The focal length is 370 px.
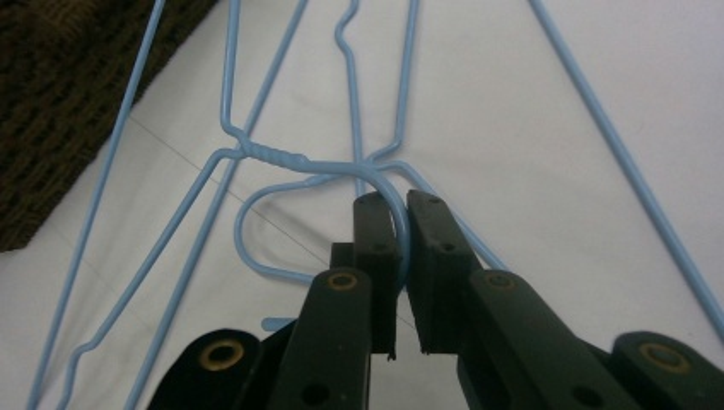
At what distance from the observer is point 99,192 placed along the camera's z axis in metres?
0.248

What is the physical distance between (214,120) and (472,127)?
0.162 metres

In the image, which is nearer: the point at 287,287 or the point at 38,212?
the point at 287,287

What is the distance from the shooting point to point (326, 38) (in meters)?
0.236

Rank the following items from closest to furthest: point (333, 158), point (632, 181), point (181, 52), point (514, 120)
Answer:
point (632, 181) → point (514, 120) → point (333, 158) → point (181, 52)

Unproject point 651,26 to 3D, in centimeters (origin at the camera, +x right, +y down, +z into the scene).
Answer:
(14.6, -9.0, 18.6)

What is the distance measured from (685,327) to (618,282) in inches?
1.08

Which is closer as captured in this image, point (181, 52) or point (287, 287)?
point (287, 287)

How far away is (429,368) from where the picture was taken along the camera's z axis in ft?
0.560

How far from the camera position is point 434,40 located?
215 millimetres

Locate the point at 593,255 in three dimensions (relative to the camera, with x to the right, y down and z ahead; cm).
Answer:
(10.4, 2.3, 16.6)

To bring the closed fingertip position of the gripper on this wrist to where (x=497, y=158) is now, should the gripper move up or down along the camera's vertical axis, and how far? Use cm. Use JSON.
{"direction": "up", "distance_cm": 3.0}

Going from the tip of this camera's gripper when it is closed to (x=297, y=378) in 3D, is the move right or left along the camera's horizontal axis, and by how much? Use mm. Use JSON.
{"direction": "left", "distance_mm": 17}

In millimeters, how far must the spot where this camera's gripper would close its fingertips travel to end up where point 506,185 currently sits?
96

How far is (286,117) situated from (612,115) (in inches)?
6.91

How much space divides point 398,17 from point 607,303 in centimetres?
19.0

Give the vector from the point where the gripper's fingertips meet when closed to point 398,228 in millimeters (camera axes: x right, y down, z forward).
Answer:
(1, 0, -16)

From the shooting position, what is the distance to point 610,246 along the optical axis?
165mm

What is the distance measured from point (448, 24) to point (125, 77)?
0.212 metres

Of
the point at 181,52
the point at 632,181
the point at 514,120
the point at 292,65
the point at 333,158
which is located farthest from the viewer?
the point at 181,52

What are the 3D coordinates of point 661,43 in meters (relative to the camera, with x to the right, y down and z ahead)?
(0.149, -0.079, 0.182)

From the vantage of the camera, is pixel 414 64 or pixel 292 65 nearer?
pixel 414 64

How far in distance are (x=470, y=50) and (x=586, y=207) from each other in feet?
0.343

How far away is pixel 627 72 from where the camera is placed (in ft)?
0.600

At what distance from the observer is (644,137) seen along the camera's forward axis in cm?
17.3

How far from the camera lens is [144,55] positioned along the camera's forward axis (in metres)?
0.247

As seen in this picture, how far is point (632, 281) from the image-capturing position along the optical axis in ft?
0.522
